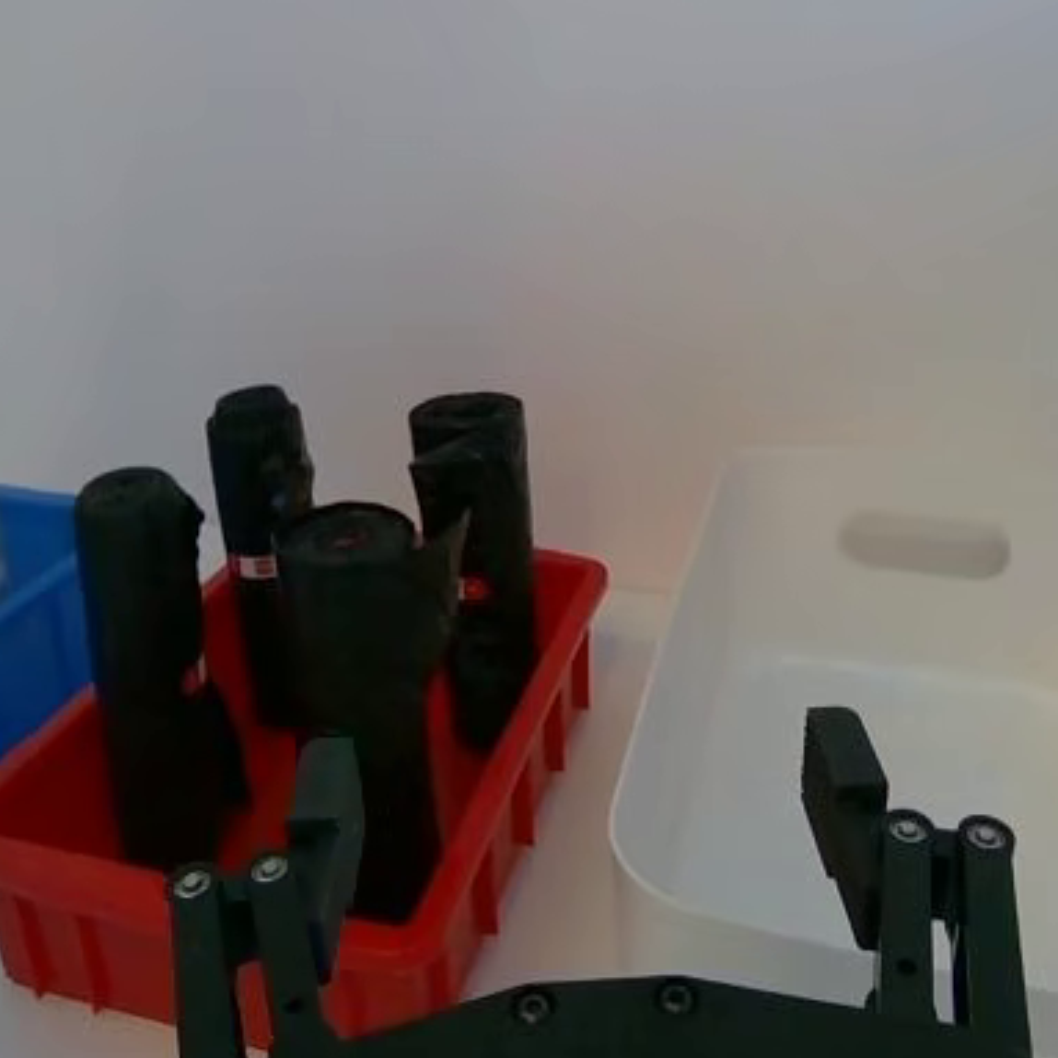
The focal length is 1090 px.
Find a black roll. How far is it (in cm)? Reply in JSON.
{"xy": [470, 451], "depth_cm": 42.6}
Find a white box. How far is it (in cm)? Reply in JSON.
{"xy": [1053, 680], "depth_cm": 50.6}
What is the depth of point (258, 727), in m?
0.501
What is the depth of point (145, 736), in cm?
38.9
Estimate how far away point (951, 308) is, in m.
0.515
